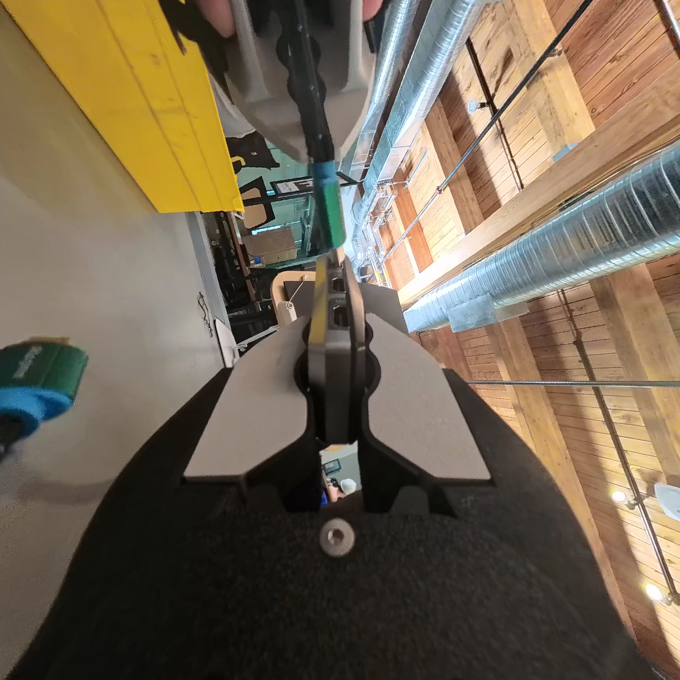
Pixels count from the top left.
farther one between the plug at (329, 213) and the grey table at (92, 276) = the grey table
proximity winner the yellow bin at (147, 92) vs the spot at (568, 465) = the yellow bin at (147, 92)
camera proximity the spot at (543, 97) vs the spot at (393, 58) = the spot at (543, 97)
